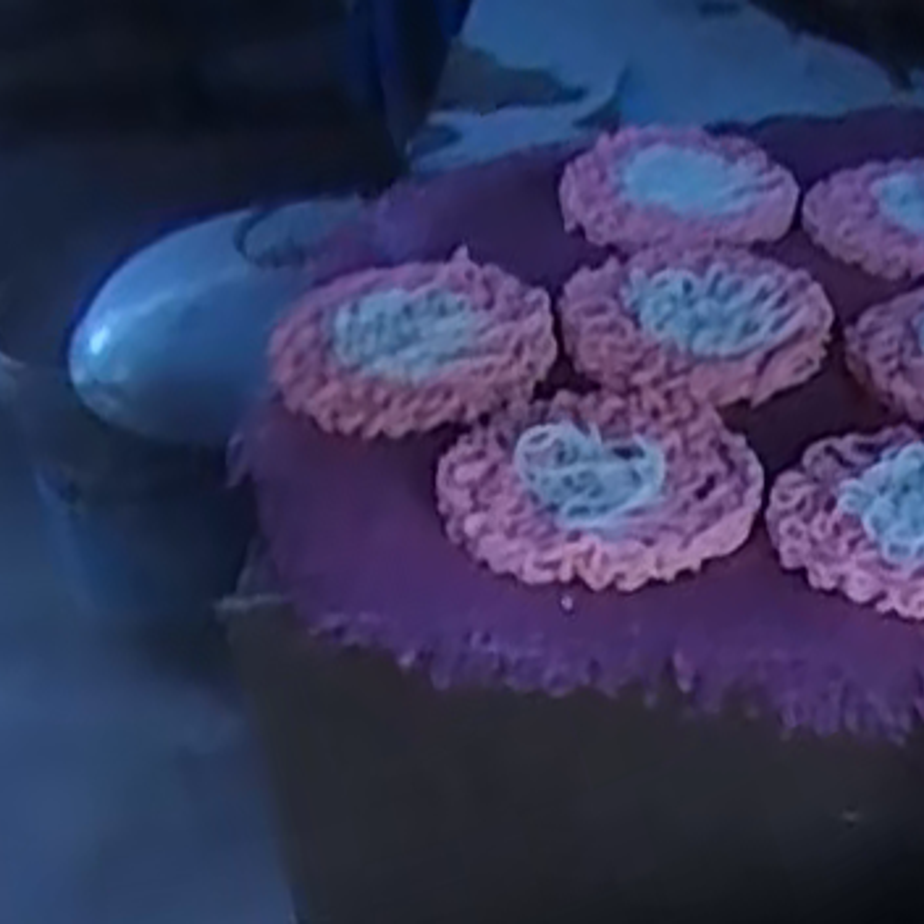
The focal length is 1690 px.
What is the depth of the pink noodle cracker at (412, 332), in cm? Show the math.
Edges: (268, 378), (553, 314)
Physical size ≈ 8.2 cm
Apparent size = √((553 − 268)² + (378 − 314)²) = 292 px
Distance from the camera = focal length × physical size / apparent size = 1690 × 8.2 / 292 = 47.5 cm
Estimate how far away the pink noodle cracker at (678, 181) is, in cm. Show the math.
Edges: (558, 197), (798, 185)
Physical size ≈ 8.0 cm
Apparent size = √((798 − 558)² + (197 − 185)²) = 240 px
Distance from the camera = focal length × physical size / apparent size = 1690 × 8.0 / 240 = 56.3 cm
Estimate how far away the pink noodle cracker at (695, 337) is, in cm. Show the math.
Edges: (560, 297), (829, 343)
Physical size ≈ 7.9 cm
Apparent size = √((829 − 560)² + (343 − 297)²) = 273 px
Distance from the camera = focal length × physical size / apparent size = 1690 × 7.9 / 273 = 48.9 cm
